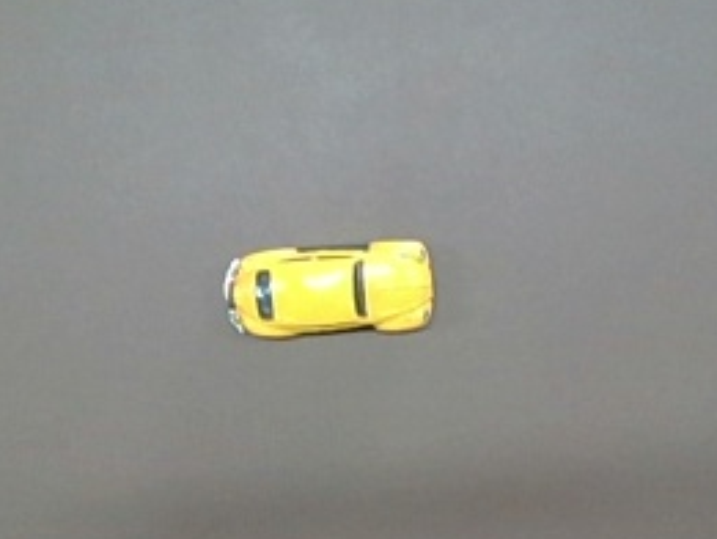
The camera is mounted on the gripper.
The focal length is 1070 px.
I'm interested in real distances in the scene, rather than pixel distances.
> What is the Euclidean distance between the spot at <210, 317> and the spot at <287, 59>?
14.5 centimeters.
> If I'm looking through this camera, how far away is the spot at <295, 488>?
58.8 centimeters.
> For the log: distance between the spot at <473, 56> and the spot at <273, 103>?
10.9 centimeters.
